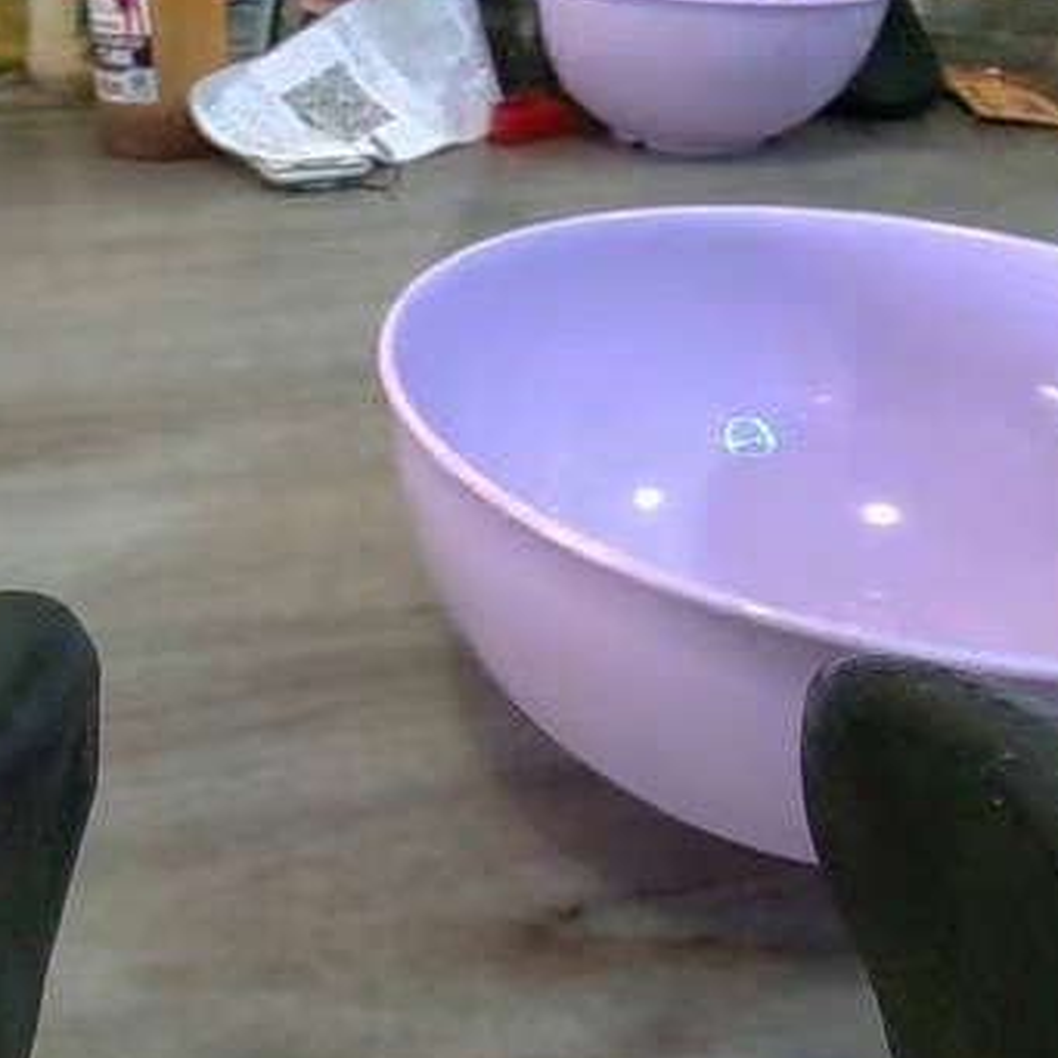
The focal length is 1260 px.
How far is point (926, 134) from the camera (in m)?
0.533
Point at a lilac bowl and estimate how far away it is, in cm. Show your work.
Pixel: (702, 51)
Endpoints: (547, 51), (867, 51)
Apparent size = 867 − 547 = 320 px
Real size ≈ 12.0 cm
Depth = focal length × real size / apparent size = 1260 × 12.0 / 320 = 47.2 cm
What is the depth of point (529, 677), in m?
0.158
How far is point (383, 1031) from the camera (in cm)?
15.3
